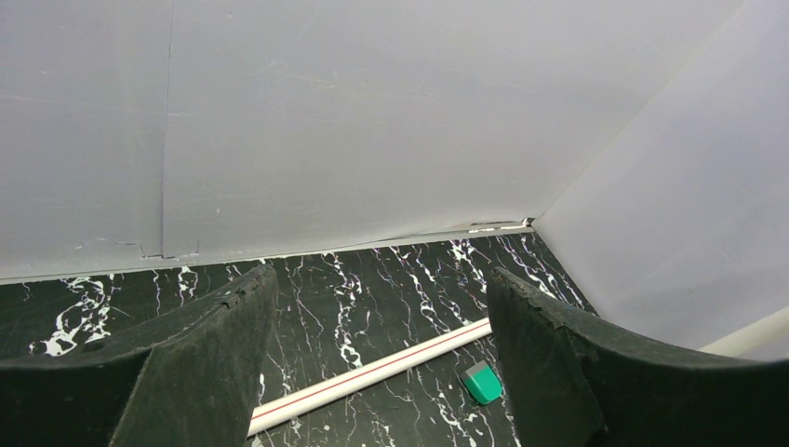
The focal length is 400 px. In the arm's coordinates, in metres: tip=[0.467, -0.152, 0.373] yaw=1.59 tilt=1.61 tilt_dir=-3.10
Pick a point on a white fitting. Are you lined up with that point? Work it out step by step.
White fitting: at (300, 402)
Spot straight below the gripper: below the image
Error right in the image ≈ 0.043 m
Error up in the image ≈ 0.071 m
Image right, in the arm's axes = (cos(yaw), sin(yaw)) = (cos(1.59), sin(1.59)) = (-0.019, 1.000)
Image up, in the arm's axes = (-sin(yaw), cos(yaw)) = (-1.000, -0.019)
Move = error right × image right + error up × image up = 0.043 × (-0.019, 1.000) + 0.071 × (-1.000, -0.019) = (-0.072, 0.042) m
Target = tip + move = (0.467, -0.152) + (-0.072, 0.042) = (0.395, -0.110) m
Length of the move = √((-0.072)² + 0.042²) = 0.083 m
Lined up (within 0.02 m)? 0.083 ≥ 0.02, so no
